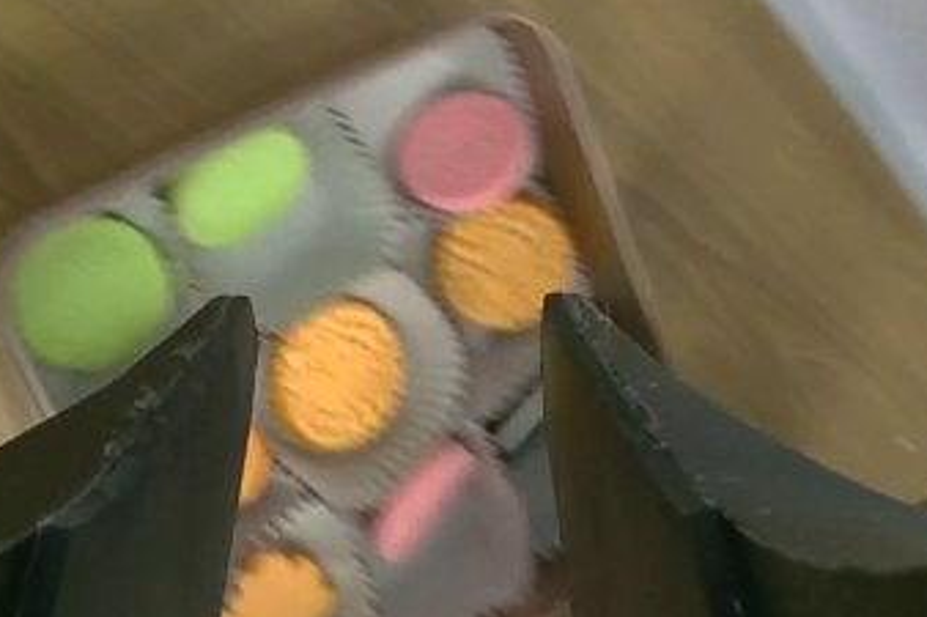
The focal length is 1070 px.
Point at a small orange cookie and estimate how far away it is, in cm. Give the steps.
Position in the image: (503, 256)
Edges: (490, 209), (520, 329)
Size in pixels = sqrt((520 - 490)^2 + (329 - 209)^2) = 124 px
Real size ≈ 4.3 cm
Distance from the camera = focal length * real size / size in pixels = 1070 * 4.3 / 124 = 37.1 cm
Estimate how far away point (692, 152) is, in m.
0.447
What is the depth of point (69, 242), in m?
0.290
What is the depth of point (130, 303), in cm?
29.9
